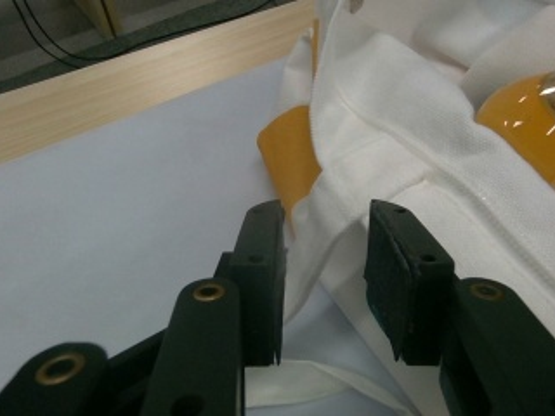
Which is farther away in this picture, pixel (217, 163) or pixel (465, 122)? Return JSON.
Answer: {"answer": "pixel (217, 163)"}
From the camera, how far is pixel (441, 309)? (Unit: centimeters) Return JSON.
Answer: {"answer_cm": 7.1}
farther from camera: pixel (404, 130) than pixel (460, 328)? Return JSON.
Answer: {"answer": true}
